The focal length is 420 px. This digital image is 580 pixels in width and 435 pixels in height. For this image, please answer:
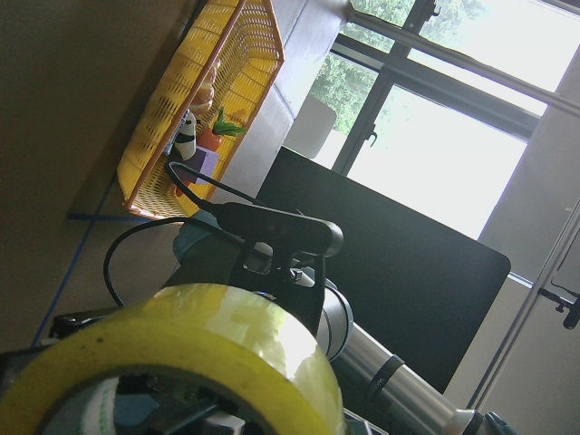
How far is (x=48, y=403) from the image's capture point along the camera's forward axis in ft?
0.494

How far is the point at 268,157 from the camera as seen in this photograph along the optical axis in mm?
1332

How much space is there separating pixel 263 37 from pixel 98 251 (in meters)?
0.480

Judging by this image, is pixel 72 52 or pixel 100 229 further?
pixel 100 229

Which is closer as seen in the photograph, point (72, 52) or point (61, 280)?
point (72, 52)

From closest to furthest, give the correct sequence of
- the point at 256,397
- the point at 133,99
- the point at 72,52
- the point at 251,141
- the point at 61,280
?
the point at 256,397
the point at 72,52
the point at 133,99
the point at 61,280
the point at 251,141

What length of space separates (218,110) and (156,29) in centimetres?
27.1

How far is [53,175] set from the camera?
0.513 metres

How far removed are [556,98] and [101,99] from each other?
1250mm

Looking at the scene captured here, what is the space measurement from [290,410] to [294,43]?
1.045m

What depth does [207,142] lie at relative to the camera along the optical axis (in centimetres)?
78.4

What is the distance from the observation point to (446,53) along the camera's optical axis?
4.230ft

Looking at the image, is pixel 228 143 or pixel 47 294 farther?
pixel 228 143

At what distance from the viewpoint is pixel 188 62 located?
23.67 inches

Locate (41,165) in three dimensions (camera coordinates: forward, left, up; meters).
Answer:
(0.487, 0.288, 0.063)

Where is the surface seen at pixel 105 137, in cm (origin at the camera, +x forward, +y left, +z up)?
(56.9, 24.9, 11.2)

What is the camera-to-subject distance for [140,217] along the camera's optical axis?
2.500 ft

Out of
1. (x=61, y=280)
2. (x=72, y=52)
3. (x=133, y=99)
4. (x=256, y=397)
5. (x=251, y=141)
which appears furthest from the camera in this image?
(x=251, y=141)

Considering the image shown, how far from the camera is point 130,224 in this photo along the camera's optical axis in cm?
73.6

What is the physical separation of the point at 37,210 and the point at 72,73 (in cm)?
17.3

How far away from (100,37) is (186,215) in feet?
1.260

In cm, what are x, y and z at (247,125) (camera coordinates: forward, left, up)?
(86.2, 8.7, 19.3)

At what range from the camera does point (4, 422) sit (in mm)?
149
